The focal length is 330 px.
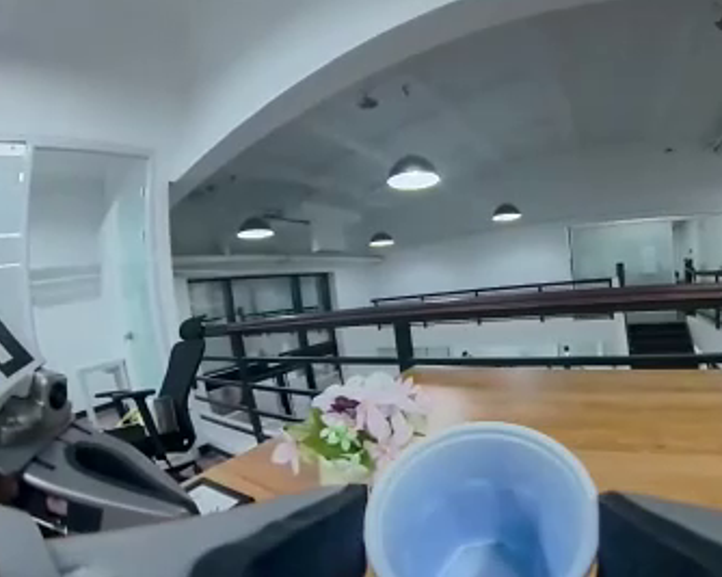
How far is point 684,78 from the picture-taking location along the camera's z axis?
231.5cm

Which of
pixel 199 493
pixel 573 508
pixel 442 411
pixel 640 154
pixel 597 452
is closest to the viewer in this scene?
pixel 573 508

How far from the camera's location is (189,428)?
2028mm

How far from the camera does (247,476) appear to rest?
0.554 meters

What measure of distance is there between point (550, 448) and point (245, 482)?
1.944 feet

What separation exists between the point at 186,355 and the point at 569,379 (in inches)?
90.49

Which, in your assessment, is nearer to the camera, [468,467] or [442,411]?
[468,467]

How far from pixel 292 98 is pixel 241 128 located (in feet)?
1.462

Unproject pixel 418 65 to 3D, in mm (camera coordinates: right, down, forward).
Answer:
(441, -2300, 3100)

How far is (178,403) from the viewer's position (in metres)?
2.033

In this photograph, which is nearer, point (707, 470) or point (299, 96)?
point (707, 470)

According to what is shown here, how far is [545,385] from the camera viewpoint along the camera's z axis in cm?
70.8

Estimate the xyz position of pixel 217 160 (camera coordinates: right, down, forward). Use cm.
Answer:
(-106.9, -91.6, 242.3)

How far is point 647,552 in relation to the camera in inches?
1.46

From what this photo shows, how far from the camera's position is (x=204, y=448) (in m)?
2.519

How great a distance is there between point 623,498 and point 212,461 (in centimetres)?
290.6

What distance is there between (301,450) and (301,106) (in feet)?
6.265

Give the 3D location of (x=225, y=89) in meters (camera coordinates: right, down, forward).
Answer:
(-0.990, -1.349, 2.200)

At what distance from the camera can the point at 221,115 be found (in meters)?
2.189

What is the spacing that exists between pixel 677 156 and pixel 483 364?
5689mm

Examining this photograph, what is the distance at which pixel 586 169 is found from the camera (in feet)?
14.654

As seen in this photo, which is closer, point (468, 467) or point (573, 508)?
point (573, 508)

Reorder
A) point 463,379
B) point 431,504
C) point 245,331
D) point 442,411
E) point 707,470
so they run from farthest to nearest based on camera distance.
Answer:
1. point 245,331
2. point 463,379
3. point 442,411
4. point 707,470
5. point 431,504
